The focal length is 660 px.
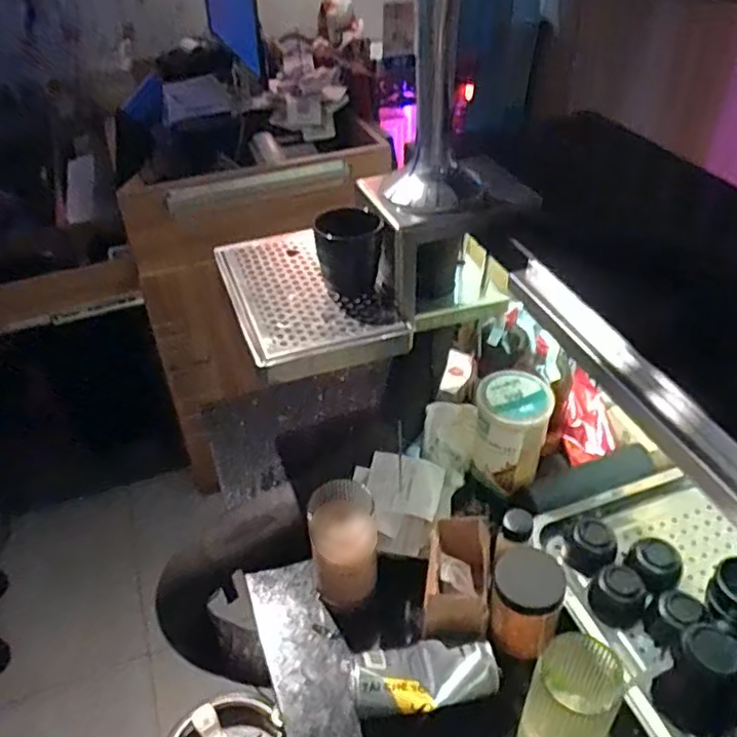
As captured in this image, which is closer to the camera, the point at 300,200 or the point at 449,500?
the point at 449,500

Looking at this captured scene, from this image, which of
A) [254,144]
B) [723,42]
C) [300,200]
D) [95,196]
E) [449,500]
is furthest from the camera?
[723,42]

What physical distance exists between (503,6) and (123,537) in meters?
2.011

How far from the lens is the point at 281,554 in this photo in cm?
77.0

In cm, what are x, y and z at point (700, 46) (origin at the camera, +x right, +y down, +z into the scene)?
(110.6, -107.1, 220.6)

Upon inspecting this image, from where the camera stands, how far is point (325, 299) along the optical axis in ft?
2.412

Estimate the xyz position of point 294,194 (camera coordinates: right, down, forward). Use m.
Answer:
(-0.132, -0.309, 1.175)

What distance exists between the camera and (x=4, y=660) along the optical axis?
137.1 cm

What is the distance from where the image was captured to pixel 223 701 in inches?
42.19

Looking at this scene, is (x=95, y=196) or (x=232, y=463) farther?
(x=95, y=196)

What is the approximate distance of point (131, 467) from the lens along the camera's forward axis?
182.3cm

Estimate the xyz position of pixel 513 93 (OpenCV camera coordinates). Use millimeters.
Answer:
(553, -1045, 2522)

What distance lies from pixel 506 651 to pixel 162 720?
97.4 centimetres

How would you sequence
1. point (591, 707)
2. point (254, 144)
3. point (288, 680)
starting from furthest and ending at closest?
point (254, 144) > point (288, 680) > point (591, 707)

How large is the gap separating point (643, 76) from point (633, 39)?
0.142 m

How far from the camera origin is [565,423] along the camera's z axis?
871mm

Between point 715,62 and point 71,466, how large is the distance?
91.35 inches

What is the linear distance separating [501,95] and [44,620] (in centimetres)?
217.6

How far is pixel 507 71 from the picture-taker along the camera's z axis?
7.855 feet

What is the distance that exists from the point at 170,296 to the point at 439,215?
85.9 cm

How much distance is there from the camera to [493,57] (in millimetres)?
2257

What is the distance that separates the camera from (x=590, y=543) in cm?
71.0

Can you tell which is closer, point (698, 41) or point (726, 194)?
point (726, 194)
